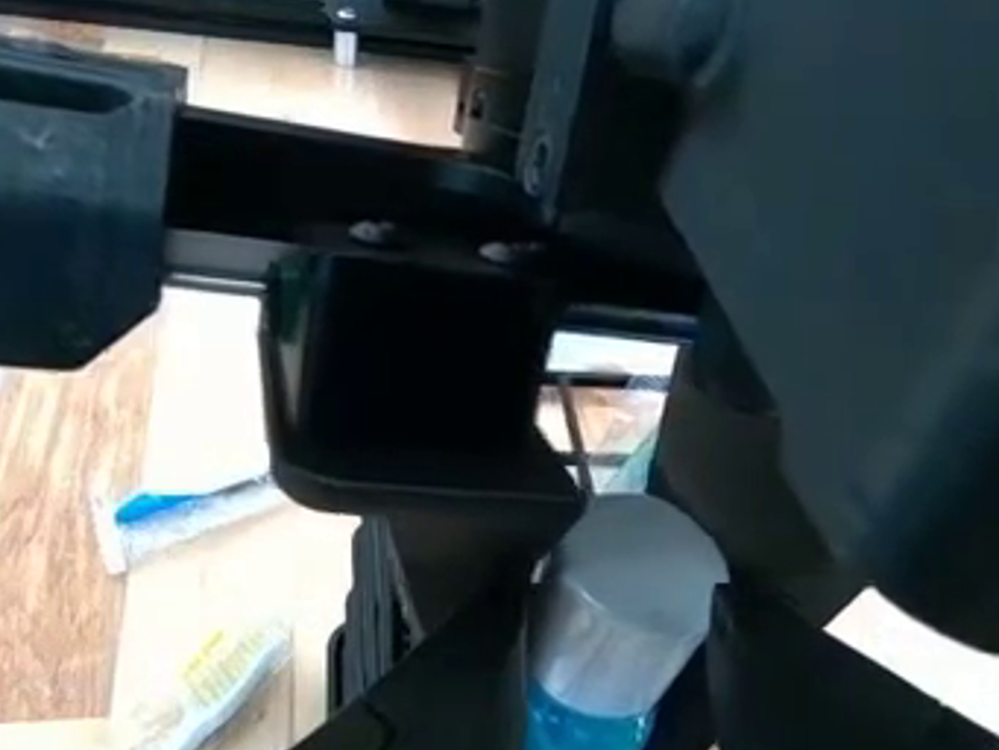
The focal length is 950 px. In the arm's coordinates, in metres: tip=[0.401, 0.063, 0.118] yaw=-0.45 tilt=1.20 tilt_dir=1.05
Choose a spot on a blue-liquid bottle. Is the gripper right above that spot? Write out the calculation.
Blue-liquid bottle: at (634, 572)
Where the gripper would land: (620, 619)
Offset right in the image ≈ 0.003 m
Offset up in the image ≈ 0.009 m
Image right, in the arm's axes = (cos(yaw), sin(yaw)) = (cos(-0.45), sin(-0.45)) = (0.900, -0.435)
Image up, in the arm's axes = (-sin(yaw), cos(yaw)) = (0.435, 0.900)
Move = offset right × image right + offset up × image up = 0.003 × (0.900, -0.435) + 0.009 × (0.435, 0.900) = (0.007, 0.007) m
Target = tip + move = (0.401, 0.063) + (0.007, 0.007) = (0.408, 0.070) m
Distance to move = √(0.007² + 0.007²) = 0.010 m
Lined up (within 0.02 m)? 0.010 < 0.02, so yes
